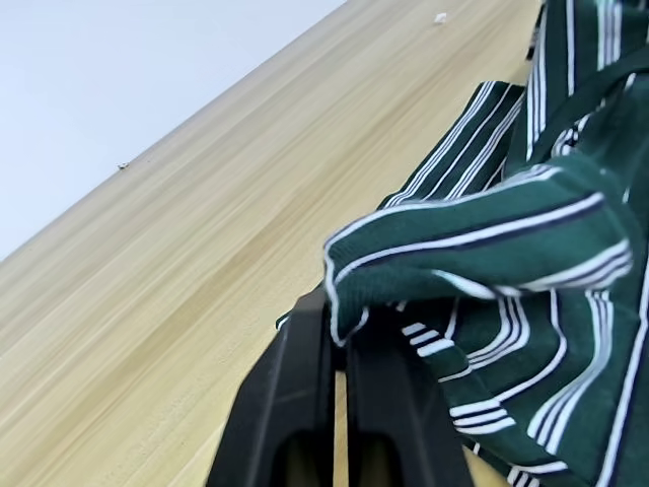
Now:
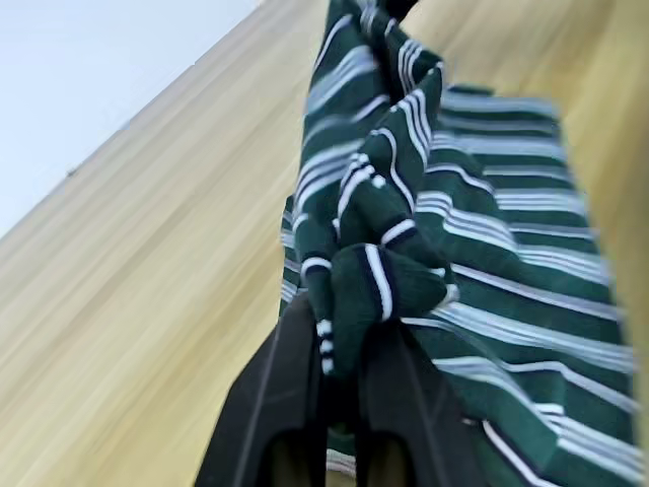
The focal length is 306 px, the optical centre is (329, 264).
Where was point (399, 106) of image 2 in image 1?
moved
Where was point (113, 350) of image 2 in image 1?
[182, 436]
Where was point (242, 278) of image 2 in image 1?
hidden
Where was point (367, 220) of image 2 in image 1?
moved
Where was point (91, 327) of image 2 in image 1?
[151, 387]
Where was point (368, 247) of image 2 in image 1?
moved
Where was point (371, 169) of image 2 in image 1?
moved
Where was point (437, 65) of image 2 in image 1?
moved
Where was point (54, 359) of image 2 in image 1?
[99, 425]
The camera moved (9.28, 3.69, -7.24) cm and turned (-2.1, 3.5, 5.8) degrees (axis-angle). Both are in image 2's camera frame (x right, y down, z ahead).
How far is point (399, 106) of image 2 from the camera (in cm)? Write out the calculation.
In image 1: it moved, so can't triangulate
Estimated depth ~ 9.6 cm
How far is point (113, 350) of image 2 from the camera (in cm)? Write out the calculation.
In image 1: (182, 436)
Lens distortion: small
Corrected for the turn = (182, 436) rotated by (2.1, -3.5, -5.8) degrees = (180, 441)
Shift in y = 441 - 350 = 91 px
Pixels from centre = 441 - 264 = 177 px
Depth = (focal length * move down - pixels from centre * move ahead) / shift = (306 * 3.69 - 177 * (-7.24)) / 91 = (1129.14 - (-1281.48)) / 91 = 2410.62 / 91 = 26.5 cm
